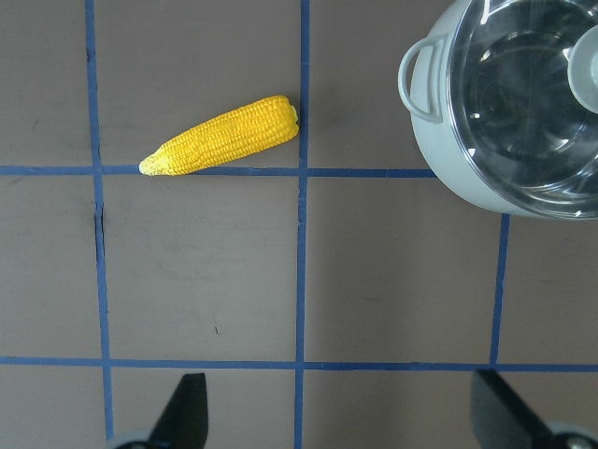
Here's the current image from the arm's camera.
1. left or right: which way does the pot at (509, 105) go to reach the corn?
left
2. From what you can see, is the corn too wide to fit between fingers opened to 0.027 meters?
yes
